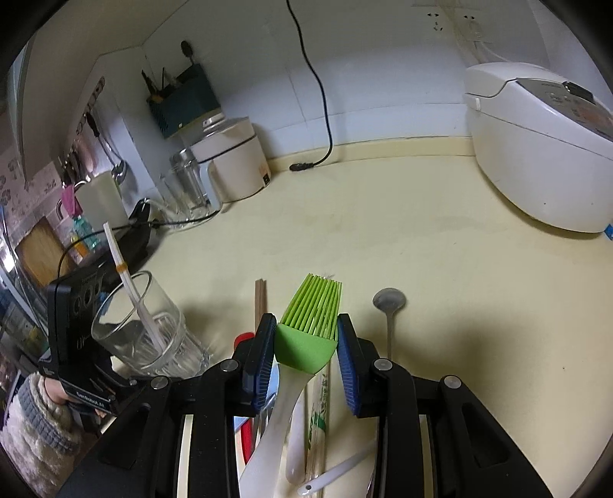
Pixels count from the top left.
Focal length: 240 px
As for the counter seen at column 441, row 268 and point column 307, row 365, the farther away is the counter seen at column 441, row 268.
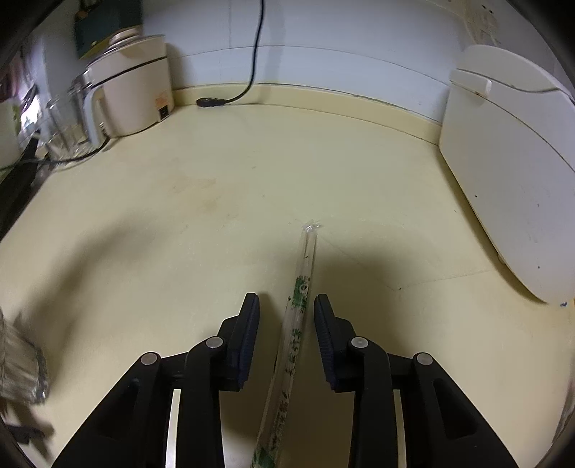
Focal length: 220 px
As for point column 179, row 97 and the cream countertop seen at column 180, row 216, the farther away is point column 179, row 97.
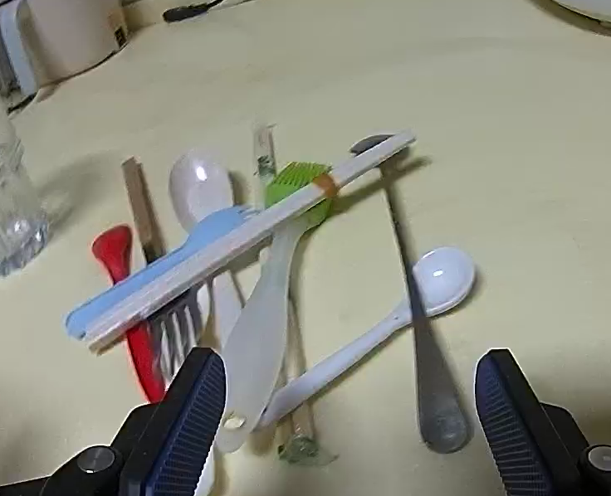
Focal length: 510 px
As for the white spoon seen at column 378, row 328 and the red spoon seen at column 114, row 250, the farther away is the red spoon.
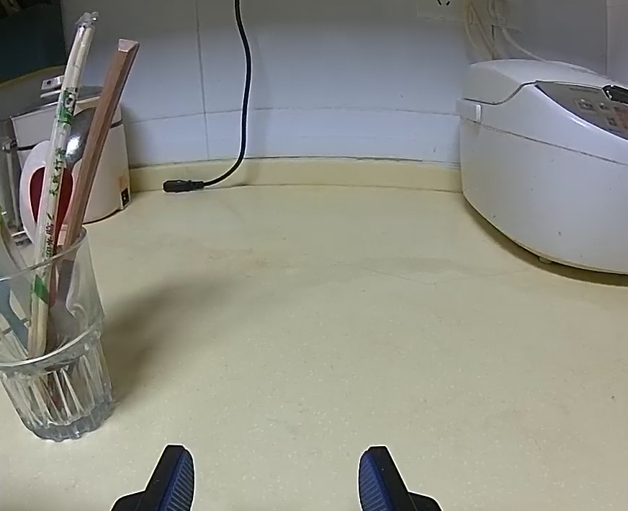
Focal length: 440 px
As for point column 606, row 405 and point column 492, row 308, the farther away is point column 492, row 308.
